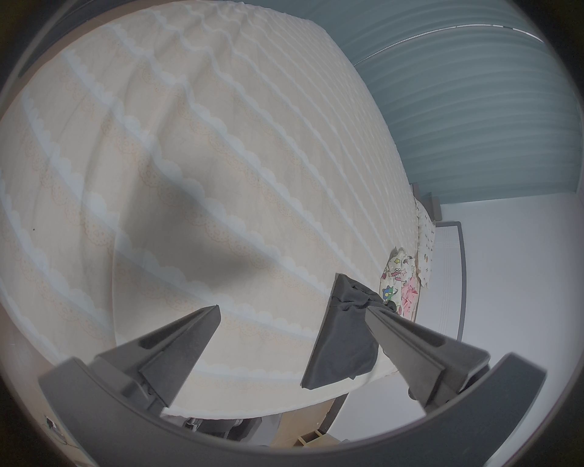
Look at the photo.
depth offset the surface at (366, 157) relative to the surface at (195, 272) (meters) = 0.31
farthest of the surface at (279, 230) and the surface at (237, 311) = surface at (279, 230)
spatial distance the surface at (279, 230) to the surface at (308, 206) (meters) = 0.07
depth reading for the surface at (232, 235) (meters) = 0.16
the surface at (308, 206) vs the surface at (179, 183) farther = surface at (308, 206)
the surface at (232, 235) → the surface at (237, 311) length (meters) = 0.08
